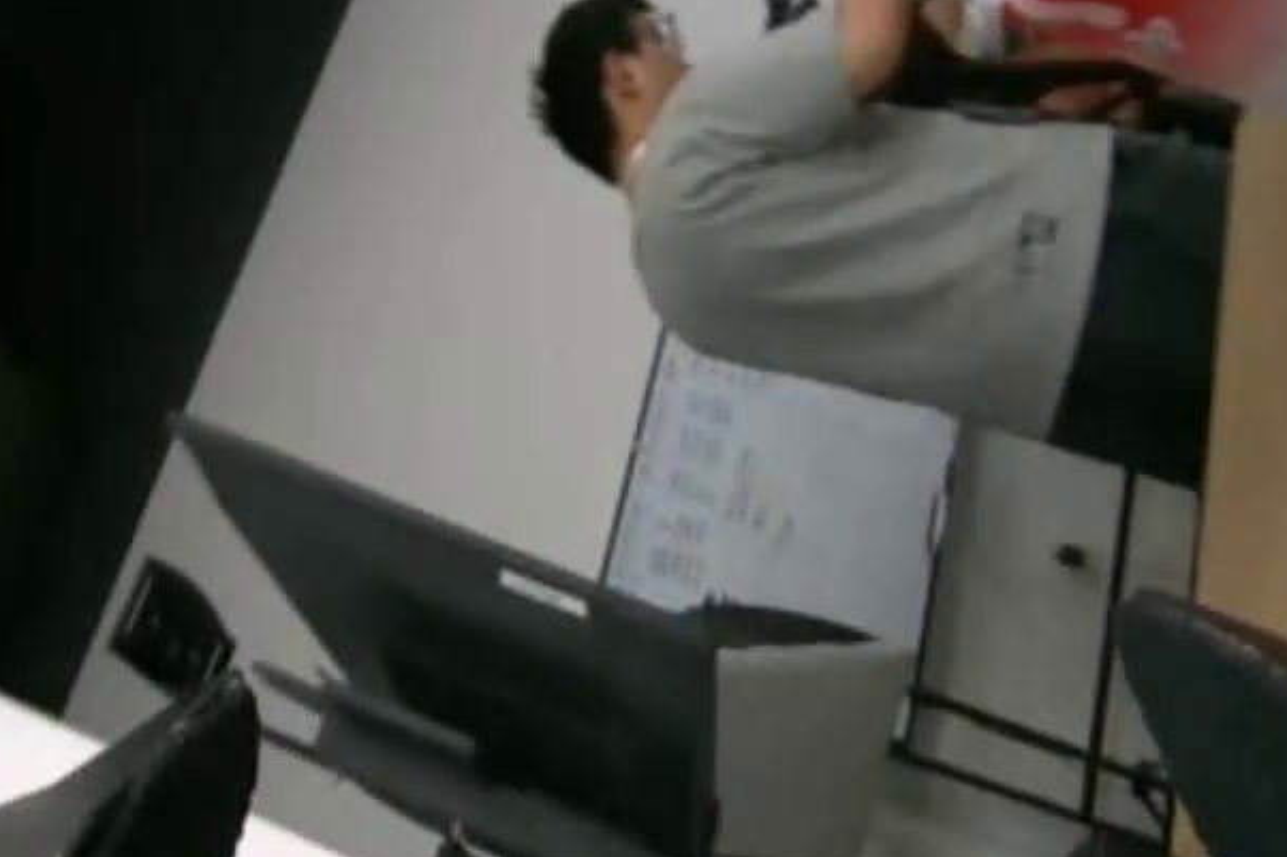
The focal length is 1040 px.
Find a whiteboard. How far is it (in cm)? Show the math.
Position in the image: (777, 492)
Endpoints: (632, 464), (940, 536)
Span in pixels = sqrt((940 - 632)^2 + (536 - 464)^2) = 316 px
Actual span ≈ 95.6 cm
Depth = focal length * actual span / span in pixels = 1040 * 95.6 / 316 = 314.6 cm
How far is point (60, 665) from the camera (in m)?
3.333
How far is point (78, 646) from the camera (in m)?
3.373
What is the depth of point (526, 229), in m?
3.662
